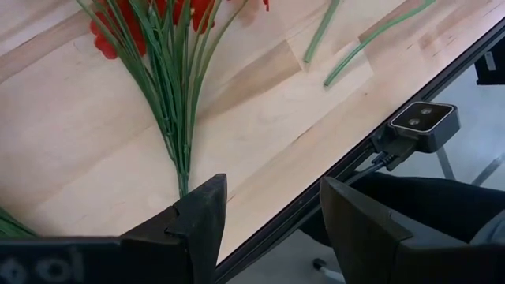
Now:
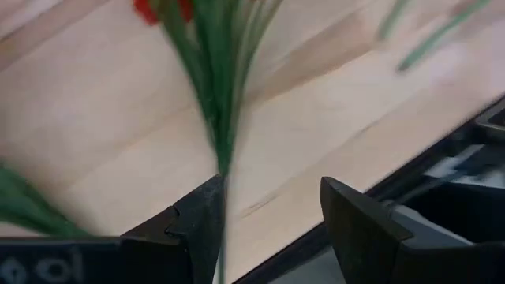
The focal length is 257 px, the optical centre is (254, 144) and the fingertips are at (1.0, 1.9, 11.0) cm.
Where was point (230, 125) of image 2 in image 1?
[186, 139]
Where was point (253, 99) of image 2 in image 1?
[203, 117]
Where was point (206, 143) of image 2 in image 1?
[166, 156]
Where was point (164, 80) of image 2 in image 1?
[125, 105]
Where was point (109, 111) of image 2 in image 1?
[75, 133]
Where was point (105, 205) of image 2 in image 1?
[74, 218]
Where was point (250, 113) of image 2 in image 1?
[202, 128]
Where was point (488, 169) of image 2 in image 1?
[395, 159]
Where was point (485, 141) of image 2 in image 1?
[397, 138]
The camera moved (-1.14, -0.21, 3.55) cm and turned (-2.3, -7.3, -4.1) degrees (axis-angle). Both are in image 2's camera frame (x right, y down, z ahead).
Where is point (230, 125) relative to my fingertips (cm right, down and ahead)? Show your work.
Same point in image 1: (186, 139)
Lens distortion: small
Without the rotation = (186, 139) rotated by (2.3, 7.3, 4.1) degrees = (221, 125)
Disparity in x = 221 − 230 = -9 px, too small to triangulate
Estimated depth ≈ 18.0 cm
Right of the camera = (x − centre x) × depth / focal length = (230 − 254) × 18.0 / 257 = -1.7 cm
Down from the camera = (y − centre y) × depth / focal length = (125 − 144) × 18.0 / 257 = -1.3 cm
From the fingertips = (right, down, depth) − fingertips = (-1.7, -1.3, 18.0) − (1.0, 1.9, 11.0) = (-2.7, -3.2, 7.0) cm
Would the fingertips close on that exact spot? no
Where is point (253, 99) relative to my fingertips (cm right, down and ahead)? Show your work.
Same point in image 1: (203, 117)
Lens distortion: small
Without the rotation = (203, 117) rotated by (2.3, 7.3, 4.1) degrees = (239, 105)
Disparity in x = 239 − 253 = -14 px
Pixels from centre = 239 − 254 = -15 px
Depth = (focal length × move right − pixels from centre × move ahead) / disparity = (257 × (-1.14) − (-15) × 3.55) / (-14) = (-292.98 − (-53.25)) / (-14) = -239.73 / (-14) = 17.1 cm
Right of the camera = (x − centre x) × depth / focal length = (253 − 254) × 17.1 / 257 = -0.1 cm
Down from the camera = (y − centre y) × depth / focal length = (99 − 144) × 17.1 / 257 = -3.0 cm
From the fingertips = (right, down, depth) − fingertips = (-0.1, -3.0, 17.1) − (1.0, 1.9, 11.0) = (-1.1, -4.9, 6.1) cm
Would the fingertips close on that exact spot? no
